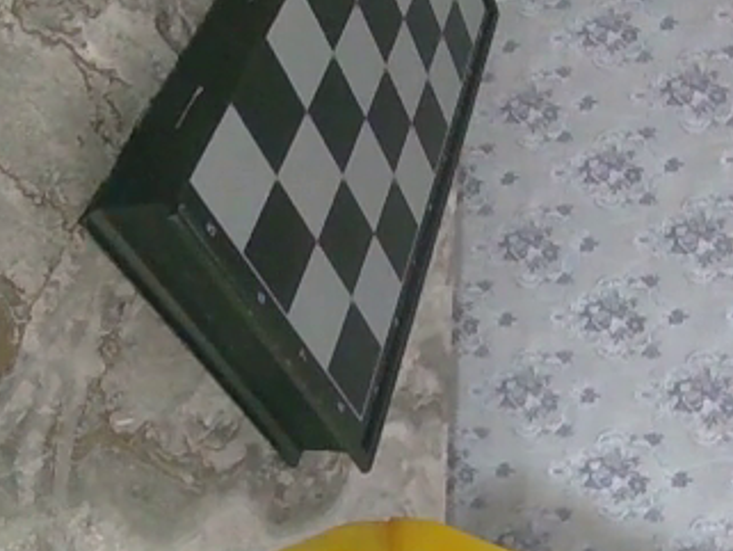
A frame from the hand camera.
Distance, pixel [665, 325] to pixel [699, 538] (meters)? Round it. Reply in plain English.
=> 0.14 m
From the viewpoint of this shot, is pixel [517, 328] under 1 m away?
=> Yes
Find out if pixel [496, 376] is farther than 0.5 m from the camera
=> Yes
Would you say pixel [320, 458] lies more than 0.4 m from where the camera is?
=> Yes
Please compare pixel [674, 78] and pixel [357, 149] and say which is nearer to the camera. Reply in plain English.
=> Pixel [357, 149] is closer to the camera.
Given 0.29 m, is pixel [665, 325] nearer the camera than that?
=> No
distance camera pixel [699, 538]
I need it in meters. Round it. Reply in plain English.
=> Estimated at 0.59 m.
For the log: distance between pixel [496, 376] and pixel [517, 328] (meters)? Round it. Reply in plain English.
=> approx 0.04 m
